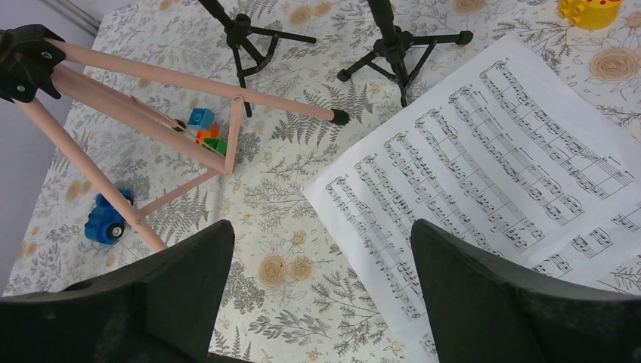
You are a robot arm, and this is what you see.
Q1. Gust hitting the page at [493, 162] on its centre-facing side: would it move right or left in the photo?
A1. right

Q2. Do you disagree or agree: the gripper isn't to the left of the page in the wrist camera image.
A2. disagree

